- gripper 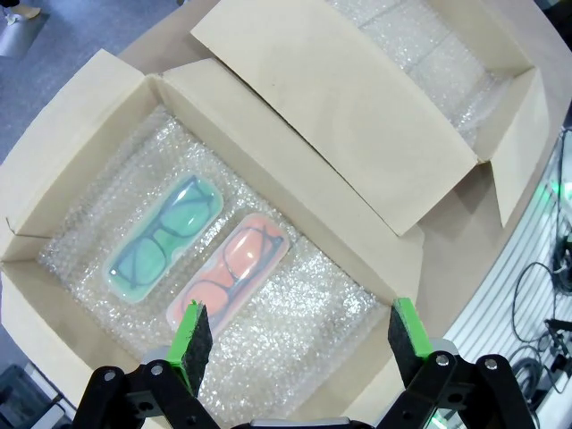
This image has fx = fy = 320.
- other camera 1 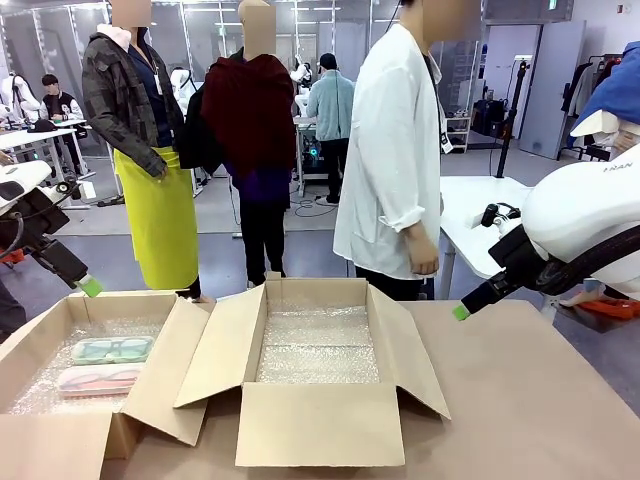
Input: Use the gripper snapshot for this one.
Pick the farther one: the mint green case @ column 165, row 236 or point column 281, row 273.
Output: I'd go with point column 281, row 273.
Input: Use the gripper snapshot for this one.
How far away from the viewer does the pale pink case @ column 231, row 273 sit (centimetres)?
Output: 35.7 centimeters.
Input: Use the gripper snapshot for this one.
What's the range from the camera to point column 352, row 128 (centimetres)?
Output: Estimated at 33.3 centimeters.
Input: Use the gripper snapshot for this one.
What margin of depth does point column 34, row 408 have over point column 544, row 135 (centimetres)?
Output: Around 55.2 centimeters deeper.
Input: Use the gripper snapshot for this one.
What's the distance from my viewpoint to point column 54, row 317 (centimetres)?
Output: About 25.8 centimeters from the camera.
